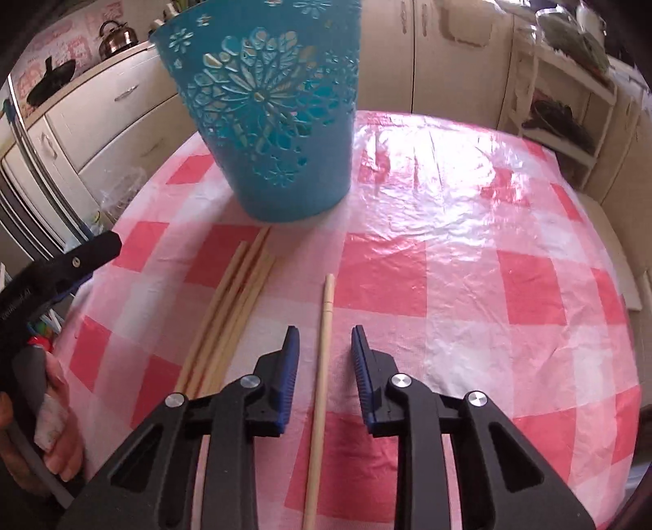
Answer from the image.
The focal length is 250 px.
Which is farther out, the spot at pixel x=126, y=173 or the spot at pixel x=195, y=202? The spot at pixel x=126, y=173.
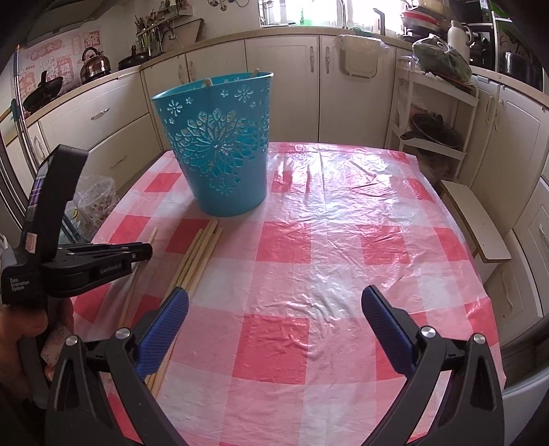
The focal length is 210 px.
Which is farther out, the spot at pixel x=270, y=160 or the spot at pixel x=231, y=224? The spot at pixel x=270, y=160.
